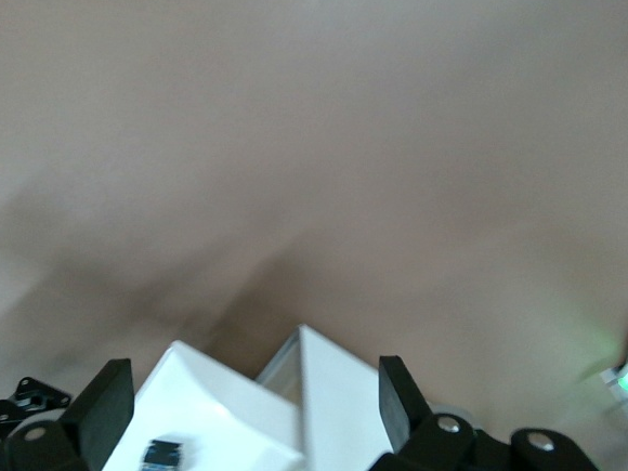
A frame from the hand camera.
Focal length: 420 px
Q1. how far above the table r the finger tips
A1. The tips are 347mm up.

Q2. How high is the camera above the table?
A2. The camera is at 485mm.

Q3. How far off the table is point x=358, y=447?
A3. It's 168mm up.

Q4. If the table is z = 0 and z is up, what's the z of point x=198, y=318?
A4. Its height is 0mm.

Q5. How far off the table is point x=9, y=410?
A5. It's 173mm up.

